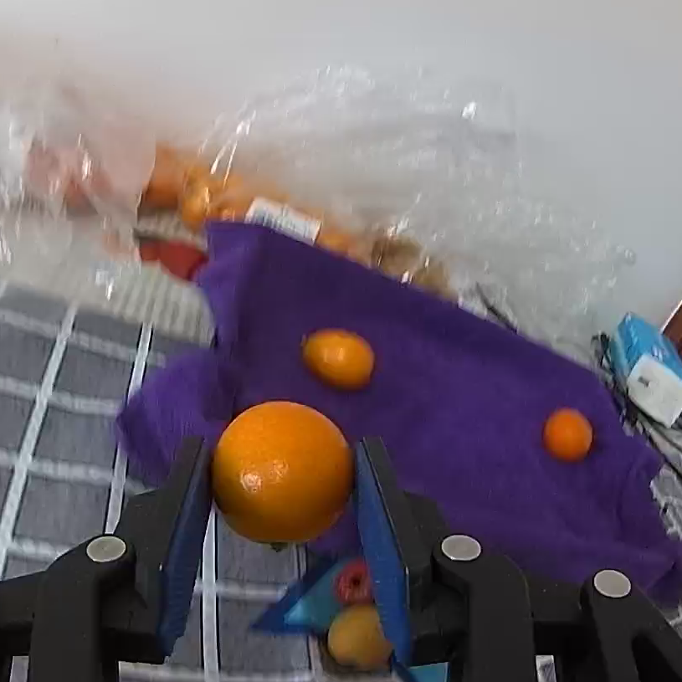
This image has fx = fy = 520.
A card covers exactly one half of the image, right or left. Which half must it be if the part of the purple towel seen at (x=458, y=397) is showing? left
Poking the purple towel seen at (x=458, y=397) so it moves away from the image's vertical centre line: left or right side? left
